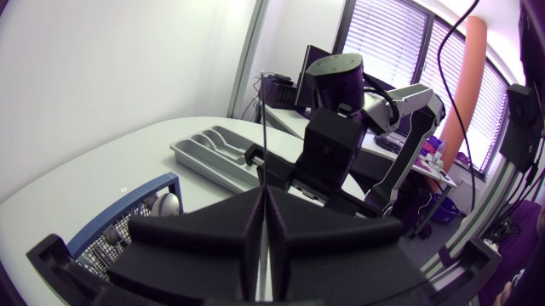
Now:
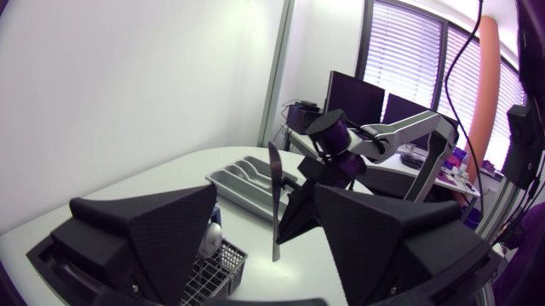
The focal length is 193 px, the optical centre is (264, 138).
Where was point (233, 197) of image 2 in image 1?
[199, 168]
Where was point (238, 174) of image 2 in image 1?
[204, 144]
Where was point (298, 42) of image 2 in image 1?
[276, 16]
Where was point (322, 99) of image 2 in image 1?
[296, 73]
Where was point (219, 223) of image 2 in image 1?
[177, 194]
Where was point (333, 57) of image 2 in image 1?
[310, 33]
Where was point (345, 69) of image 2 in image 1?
[322, 46]
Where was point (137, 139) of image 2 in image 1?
[101, 108]
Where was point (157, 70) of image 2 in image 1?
[126, 34]
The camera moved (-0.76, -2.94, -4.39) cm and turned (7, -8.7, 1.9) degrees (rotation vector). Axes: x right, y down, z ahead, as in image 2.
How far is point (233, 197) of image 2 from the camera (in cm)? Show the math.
Match in image 1: (199, 168)
Lens distortion: small
Without the rotation = (199, 168) rotated by (-7, 8.7, -1.9) degrees = (230, 193)
Shift in y = 193 - 197 = -4 px, too small to triangulate
Estimated depth ≈ 60.9 cm
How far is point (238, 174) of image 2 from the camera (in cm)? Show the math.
Match in image 1: (204, 144)
Lens distortion: small
Without the rotation = (204, 144) rotated by (-7, 8.7, -1.9) degrees = (235, 169)
Shift in y = 169 - 174 = -5 px, too small to triangulate
Estimated depth ≈ 76.0 cm
